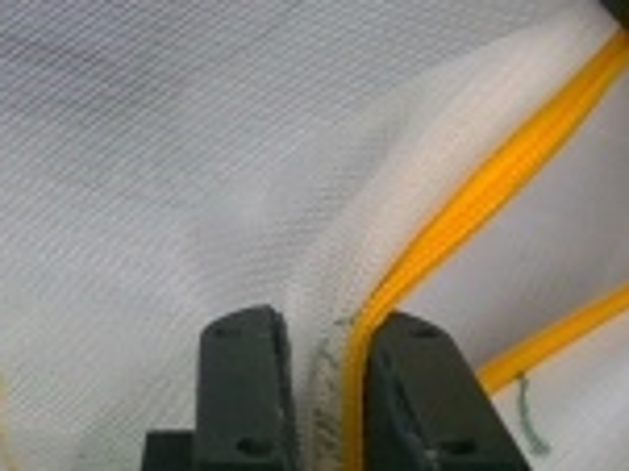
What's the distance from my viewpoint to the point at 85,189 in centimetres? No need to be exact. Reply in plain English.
That's 16 cm.
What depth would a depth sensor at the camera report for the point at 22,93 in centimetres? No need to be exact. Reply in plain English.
Around 16 cm.
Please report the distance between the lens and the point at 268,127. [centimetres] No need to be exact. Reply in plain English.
I'd say 17 cm.
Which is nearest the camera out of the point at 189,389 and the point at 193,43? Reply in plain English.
Looks like the point at 189,389.
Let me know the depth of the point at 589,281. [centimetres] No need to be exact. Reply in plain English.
14 cm.
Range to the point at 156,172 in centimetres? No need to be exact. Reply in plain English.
16 cm, roughly.
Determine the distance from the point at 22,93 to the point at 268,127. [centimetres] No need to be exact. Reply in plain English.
Close to 4 cm.
